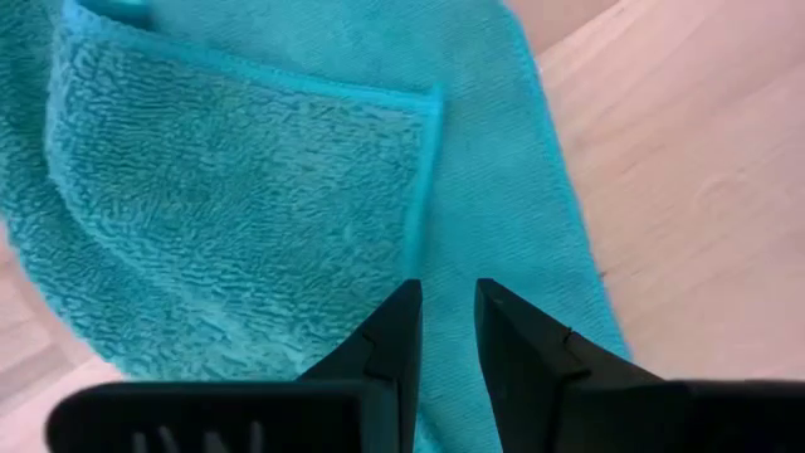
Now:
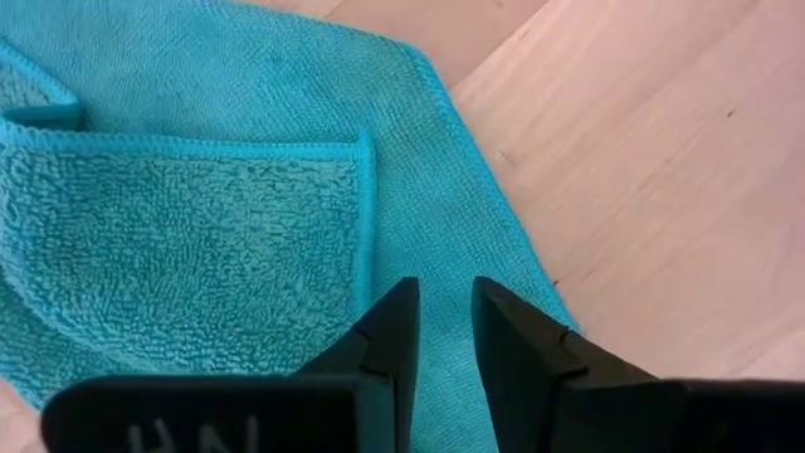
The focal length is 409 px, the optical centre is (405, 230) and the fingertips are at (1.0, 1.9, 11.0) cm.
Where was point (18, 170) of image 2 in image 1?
[83, 61]
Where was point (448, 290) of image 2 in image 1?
[494, 263]
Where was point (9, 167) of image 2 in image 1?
[74, 56]
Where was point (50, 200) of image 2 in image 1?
[110, 100]
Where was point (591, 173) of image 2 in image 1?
[662, 167]
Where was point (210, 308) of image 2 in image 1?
[254, 242]
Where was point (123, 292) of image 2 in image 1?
[166, 210]
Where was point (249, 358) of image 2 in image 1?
[289, 297]
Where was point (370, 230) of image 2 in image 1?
[426, 190]
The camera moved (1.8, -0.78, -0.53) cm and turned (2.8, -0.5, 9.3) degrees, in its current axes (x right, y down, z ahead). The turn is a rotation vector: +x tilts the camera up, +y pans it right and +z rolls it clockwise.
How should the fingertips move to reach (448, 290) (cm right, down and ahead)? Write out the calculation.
Same point in image 1: (494, 263)
Lens distortion: small
Without the rotation = (494, 263) rotated by (-2.8, 0.5, -9.3) degrees = (504, 268)
Shift in x = 504 - 448 = 56 px
Pixels from centre = 504 - 405 = 99 px
Depth = (focal length × move right - pixels from centre × move ahead) / shift = (409 × 1.8 - 99 × (-0.53)) / 56 = (736.2 - (-52.47)) / 56 = 788.67 / 56 = 14.1 cm
Right of the camera = (x - centre x) × depth / focal length = (448 - 405) × 14.1 / 409 = 1.5 cm
Down from the camera = (y - centre y) × depth / focal length = (290 - 230) × 14.1 / 409 = 2.1 cm
From the fingertips = (right, down, depth) - fingertips = (1.5, 2.1, 14.1) - (1.0, 1.9, 11.0) = (0.5, 0.2, 3.1) cm
Is that point where the fingertips would close? no
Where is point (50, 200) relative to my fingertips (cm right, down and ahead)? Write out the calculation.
Same point in image 1: (110, 100)
Lens distortion: small
Without the rotation = (110, 100) rotated by (-2.8, 0.5, -9.3) degrees = (103, 170)
Shift in x = 103 - 50 = 53 px
Pixels from centre = 103 - 405 = -302 px
Depth = (focal length × move right - pixels from centre × move ahead) / shift = (409 × 1.8 - (-302) × (-0.53)) / 53 = (736.2 - 160.06) / 53 = 576.14 / 53 = 10.9 cm
Right of the camera = (x - centre x) × depth / focal length = (50 - 405) × 10.9 / 409 = -9.5 cm
Down from the camera = (y - centre y) × depth / focal length = (200 - 230) × 10.9 / 409 = -0.8 cm
From the fingertips = (right, down, depth) - fingertips = (-9.5, -0.8, 10.9) - (1.0, 1.9, 11.0) = (-10.5, -2.7, -0.1) cm
Is that point where the fingertips would close? no
